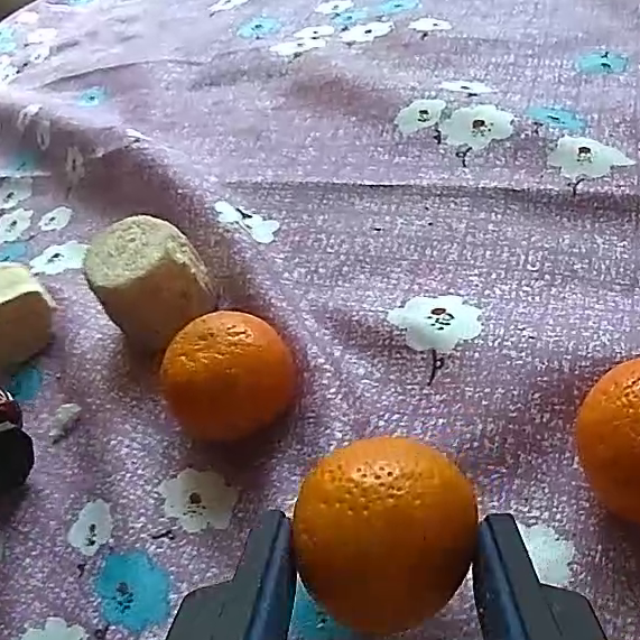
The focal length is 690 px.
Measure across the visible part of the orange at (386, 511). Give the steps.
True span ≈ 3.5 cm
Edges: (386, 437), (386, 633)
Span in the image = 633 - 437 = 196 px
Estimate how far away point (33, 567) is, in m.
0.17
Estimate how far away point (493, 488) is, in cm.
15.5
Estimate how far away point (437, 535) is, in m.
0.11
